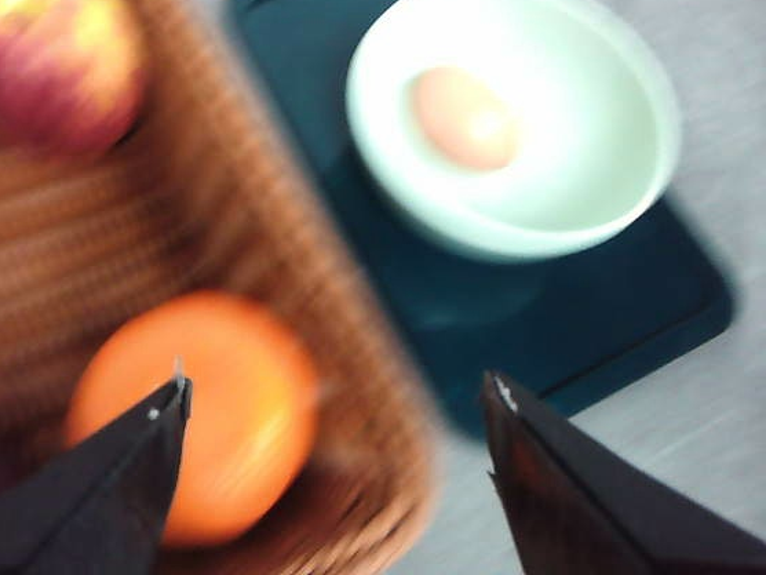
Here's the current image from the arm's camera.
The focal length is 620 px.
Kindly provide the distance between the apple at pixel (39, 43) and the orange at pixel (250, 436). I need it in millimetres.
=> 156
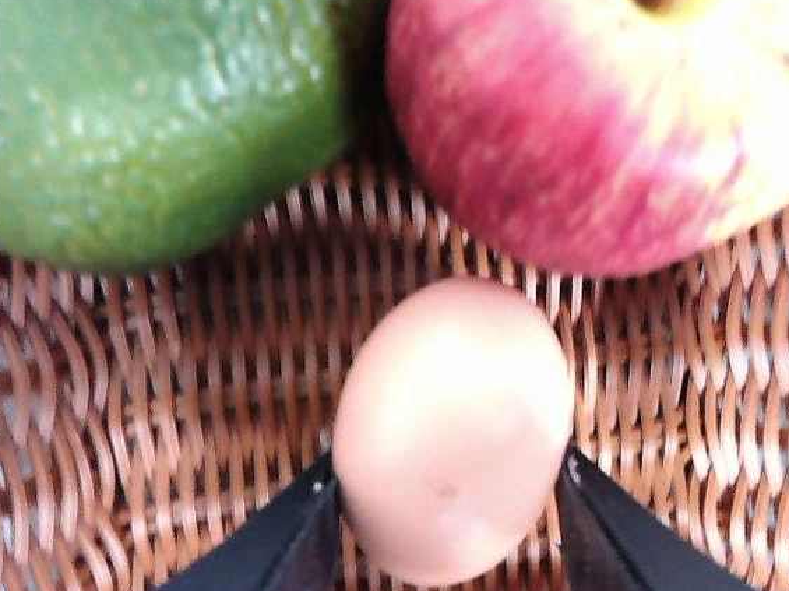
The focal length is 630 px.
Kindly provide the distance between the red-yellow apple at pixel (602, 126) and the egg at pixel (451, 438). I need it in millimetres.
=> 49
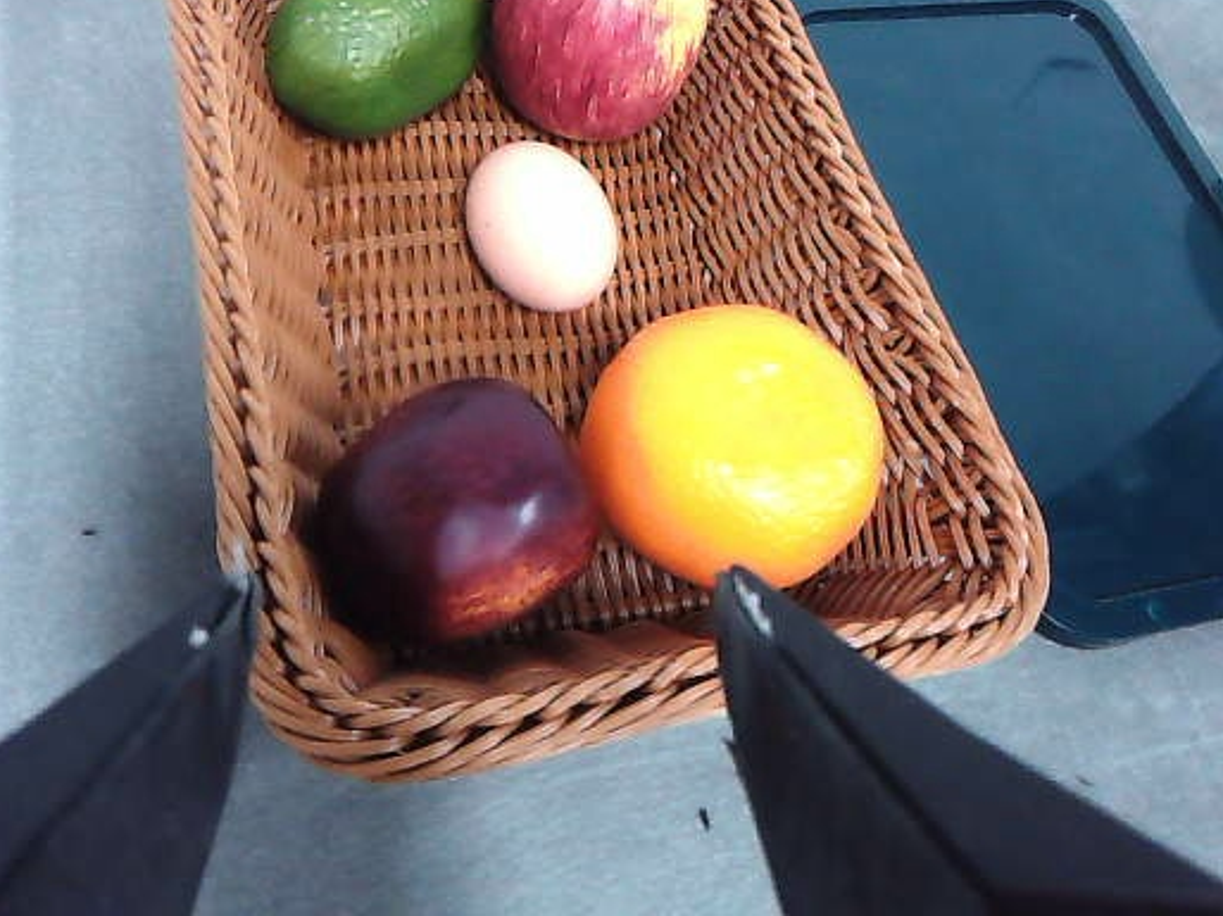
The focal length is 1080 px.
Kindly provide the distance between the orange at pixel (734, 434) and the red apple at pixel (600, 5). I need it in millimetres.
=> 143
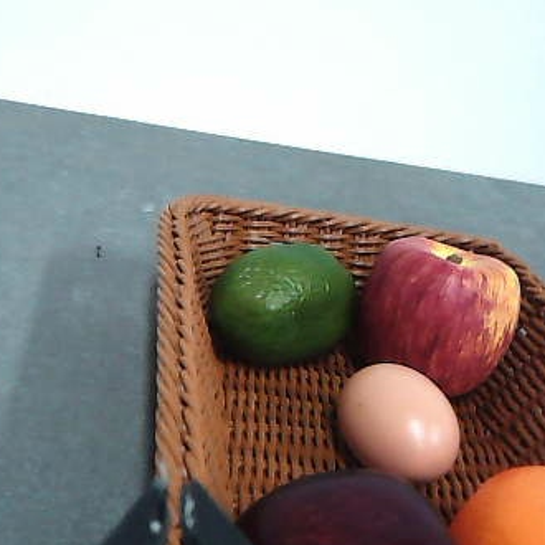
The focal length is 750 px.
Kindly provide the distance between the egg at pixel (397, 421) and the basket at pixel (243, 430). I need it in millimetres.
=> 66
